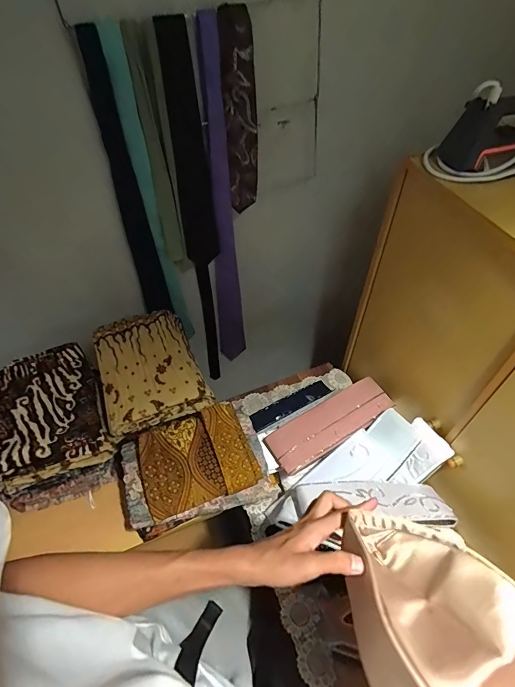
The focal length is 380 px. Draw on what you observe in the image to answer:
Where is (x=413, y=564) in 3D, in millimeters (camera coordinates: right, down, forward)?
(162, 229, 399)

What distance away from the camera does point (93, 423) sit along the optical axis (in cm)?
68.0

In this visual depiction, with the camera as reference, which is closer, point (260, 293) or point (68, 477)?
point (68, 477)

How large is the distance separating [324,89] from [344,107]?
6.6cm

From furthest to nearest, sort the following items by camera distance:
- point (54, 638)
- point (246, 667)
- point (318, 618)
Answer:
point (318, 618) > point (246, 667) > point (54, 638)

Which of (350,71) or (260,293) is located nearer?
(350,71)

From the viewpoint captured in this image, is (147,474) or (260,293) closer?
(147,474)

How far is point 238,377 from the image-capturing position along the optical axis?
1.333m

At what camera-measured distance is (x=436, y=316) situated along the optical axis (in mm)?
784

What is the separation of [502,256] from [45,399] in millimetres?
862

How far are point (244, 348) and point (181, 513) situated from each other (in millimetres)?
665

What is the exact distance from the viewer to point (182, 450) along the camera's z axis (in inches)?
27.44

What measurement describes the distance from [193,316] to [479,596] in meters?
0.955

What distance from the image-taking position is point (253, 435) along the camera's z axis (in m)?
0.773

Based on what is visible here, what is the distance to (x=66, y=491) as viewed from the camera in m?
0.745

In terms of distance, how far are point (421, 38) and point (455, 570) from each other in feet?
3.137

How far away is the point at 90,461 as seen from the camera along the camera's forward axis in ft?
2.294

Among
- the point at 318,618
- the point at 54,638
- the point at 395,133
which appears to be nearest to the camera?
the point at 54,638

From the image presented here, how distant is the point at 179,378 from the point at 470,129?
0.663 m

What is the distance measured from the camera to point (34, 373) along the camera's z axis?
0.766 meters

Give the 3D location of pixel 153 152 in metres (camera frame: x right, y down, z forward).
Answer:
(-0.222, -0.407, 0.817)

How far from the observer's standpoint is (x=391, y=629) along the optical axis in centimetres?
33.7

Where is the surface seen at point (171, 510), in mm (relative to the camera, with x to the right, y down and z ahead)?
(-148, 287, 659)
